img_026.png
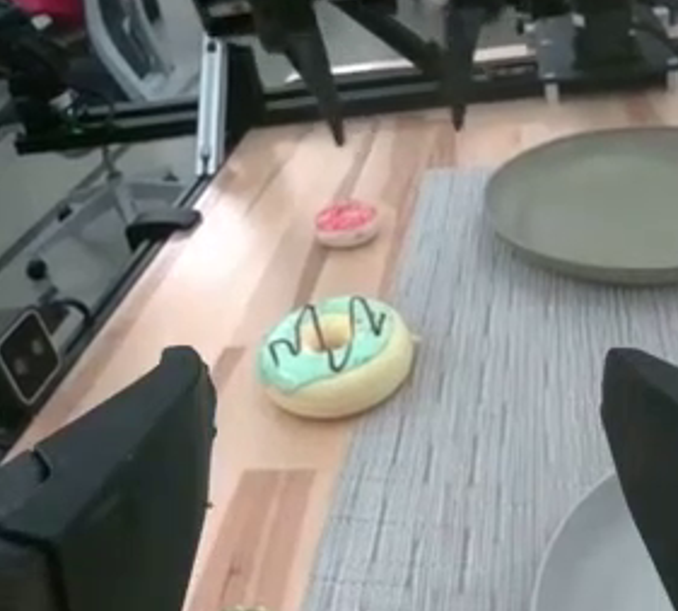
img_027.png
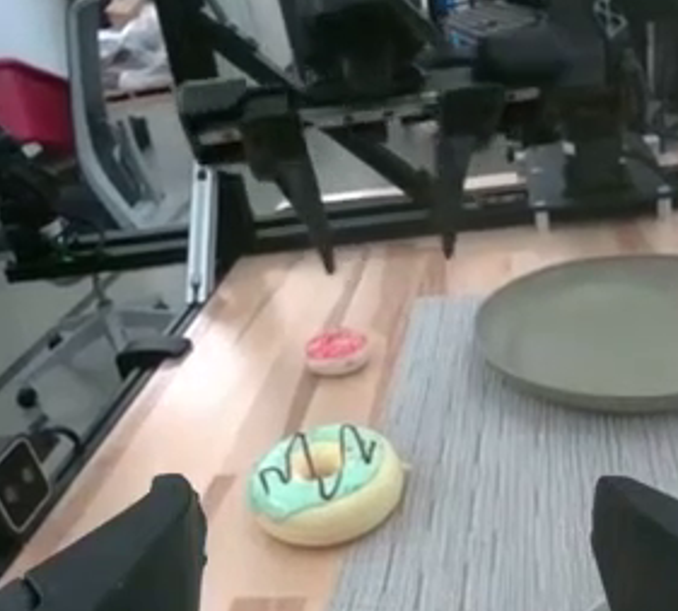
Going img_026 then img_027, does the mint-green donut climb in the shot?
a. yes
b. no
b
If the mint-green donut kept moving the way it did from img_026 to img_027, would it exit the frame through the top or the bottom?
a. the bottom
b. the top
a
